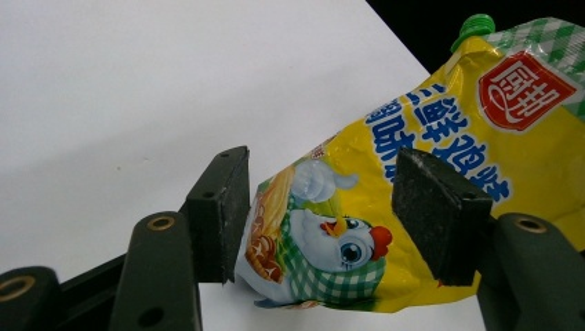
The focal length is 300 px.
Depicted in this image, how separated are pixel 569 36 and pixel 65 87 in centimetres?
28.5

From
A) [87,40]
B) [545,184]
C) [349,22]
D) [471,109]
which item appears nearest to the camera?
[545,184]

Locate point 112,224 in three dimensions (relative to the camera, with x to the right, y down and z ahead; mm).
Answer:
(-109, 35, 180)

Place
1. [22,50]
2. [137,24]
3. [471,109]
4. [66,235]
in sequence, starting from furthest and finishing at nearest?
[137,24] > [22,50] > [66,235] > [471,109]

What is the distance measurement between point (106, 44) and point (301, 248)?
22.2 centimetres

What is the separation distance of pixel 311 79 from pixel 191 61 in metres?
0.14

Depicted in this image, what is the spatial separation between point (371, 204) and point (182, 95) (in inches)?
7.19

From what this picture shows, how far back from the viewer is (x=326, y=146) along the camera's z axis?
6.77 inches

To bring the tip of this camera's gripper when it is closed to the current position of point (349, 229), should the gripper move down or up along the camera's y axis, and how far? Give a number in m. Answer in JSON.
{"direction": "down", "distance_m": 0.030}

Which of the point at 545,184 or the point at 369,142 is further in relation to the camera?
the point at 369,142

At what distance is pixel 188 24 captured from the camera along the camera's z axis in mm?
294

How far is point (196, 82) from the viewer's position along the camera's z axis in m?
0.26

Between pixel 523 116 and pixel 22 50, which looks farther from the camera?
pixel 22 50

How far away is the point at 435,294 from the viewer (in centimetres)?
12.1

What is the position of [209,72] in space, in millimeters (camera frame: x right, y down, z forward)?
(-78, -87, 278)

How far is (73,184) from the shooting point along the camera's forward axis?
179 millimetres

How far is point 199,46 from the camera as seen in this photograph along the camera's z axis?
28.7 centimetres

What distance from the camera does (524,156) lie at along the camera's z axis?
0.12m

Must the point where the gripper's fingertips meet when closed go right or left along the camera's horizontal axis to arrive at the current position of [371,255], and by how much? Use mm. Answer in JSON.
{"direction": "right", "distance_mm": 27}

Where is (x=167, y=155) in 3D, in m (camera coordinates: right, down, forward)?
(-0.091, -0.008, 0.218)

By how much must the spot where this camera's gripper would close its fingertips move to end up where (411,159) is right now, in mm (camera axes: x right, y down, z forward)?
(27, -4, -18)

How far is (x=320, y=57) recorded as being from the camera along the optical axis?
15.19 inches

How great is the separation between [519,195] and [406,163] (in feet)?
0.18

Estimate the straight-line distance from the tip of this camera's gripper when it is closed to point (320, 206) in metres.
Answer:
0.05

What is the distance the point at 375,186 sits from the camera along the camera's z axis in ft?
0.50

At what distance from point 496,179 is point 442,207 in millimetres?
64

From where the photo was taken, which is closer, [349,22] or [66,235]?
[66,235]
